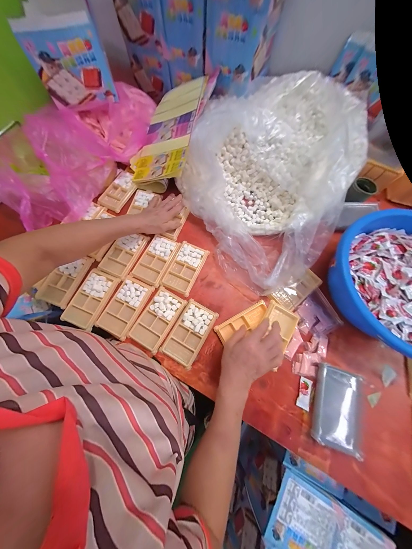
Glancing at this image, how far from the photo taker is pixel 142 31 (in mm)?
547

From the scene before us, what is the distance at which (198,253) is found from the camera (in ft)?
1.529

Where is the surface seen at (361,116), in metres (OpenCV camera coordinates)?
(0.401, -0.409, 0.446)

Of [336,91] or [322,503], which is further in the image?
[336,91]

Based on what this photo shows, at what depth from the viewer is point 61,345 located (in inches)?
8.68

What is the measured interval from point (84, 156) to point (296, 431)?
2.709ft

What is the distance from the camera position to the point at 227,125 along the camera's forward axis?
1.555ft

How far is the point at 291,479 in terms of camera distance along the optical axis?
1.334ft

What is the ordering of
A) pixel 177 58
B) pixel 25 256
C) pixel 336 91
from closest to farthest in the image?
pixel 25 256
pixel 336 91
pixel 177 58

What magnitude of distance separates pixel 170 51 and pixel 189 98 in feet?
0.636

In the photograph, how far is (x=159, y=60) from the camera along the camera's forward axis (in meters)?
0.575

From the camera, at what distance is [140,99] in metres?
0.588

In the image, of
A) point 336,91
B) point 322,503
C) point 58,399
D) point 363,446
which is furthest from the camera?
point 336,91

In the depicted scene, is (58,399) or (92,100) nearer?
(58,399)

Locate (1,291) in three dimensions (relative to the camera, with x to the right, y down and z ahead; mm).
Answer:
(-276, 23, 234)

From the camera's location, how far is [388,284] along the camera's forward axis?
0.393 m

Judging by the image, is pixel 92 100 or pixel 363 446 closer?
pixel 363 446

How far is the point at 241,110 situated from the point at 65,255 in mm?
585

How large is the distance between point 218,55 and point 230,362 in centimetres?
78.2

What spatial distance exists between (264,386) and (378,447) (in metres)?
0.242

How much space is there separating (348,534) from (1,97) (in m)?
1.639

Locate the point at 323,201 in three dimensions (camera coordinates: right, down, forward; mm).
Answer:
(276, -171, 408)

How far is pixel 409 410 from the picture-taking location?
1.209 feet
